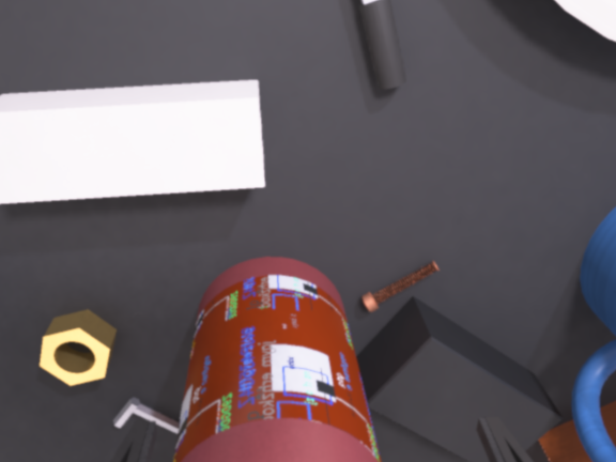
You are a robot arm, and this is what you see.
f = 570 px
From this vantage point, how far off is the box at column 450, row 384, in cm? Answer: Roughly 22.9 centimetres.
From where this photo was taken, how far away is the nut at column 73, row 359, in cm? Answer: Looks like 23.9 centimetres.
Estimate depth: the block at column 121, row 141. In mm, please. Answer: Looks like 179 millimetres.
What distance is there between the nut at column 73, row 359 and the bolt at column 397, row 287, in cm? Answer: Straight line: 13.9 centimetres.
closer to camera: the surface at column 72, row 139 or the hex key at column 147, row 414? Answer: That would be the surface at column 72, row 139.
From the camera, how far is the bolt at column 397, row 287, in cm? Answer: 23.6 centimetres or so.
